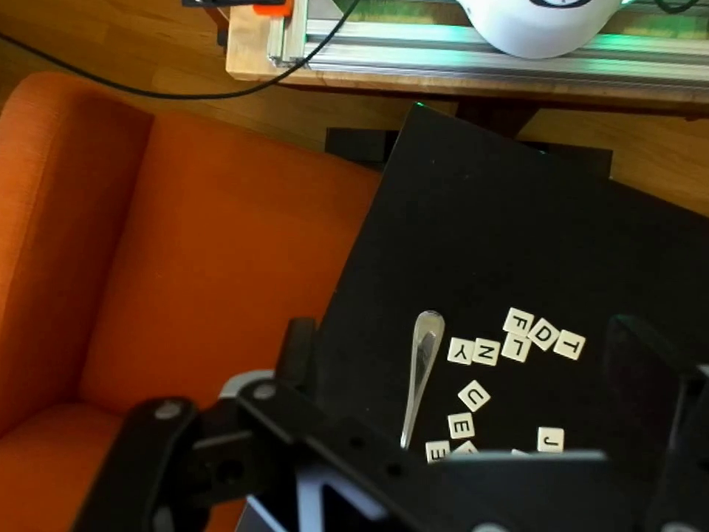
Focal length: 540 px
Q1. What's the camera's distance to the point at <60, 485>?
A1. About 77.2 cm

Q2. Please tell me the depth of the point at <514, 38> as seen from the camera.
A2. About 45.8 cm

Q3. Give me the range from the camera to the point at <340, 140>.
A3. About 111.6 cm

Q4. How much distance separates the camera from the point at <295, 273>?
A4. About 88.0 cm

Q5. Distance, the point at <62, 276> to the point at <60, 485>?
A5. About 30.8 cm

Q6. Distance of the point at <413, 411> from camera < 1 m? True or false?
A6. True

